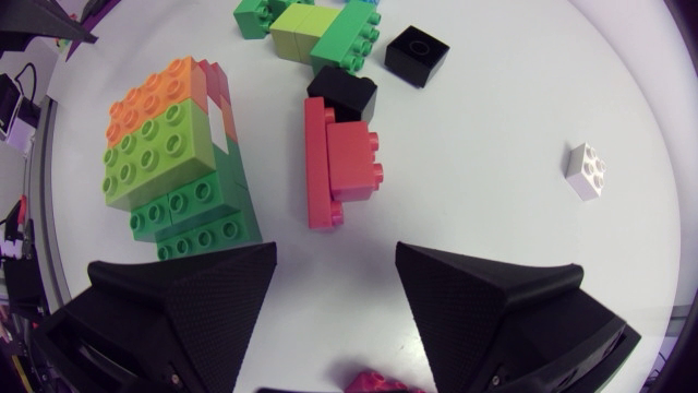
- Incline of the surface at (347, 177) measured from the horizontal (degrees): 1 deg
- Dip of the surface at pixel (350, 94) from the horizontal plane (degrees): 3 deg
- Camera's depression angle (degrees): 79 deg
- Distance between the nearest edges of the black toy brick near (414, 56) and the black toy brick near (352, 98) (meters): 0.03 m
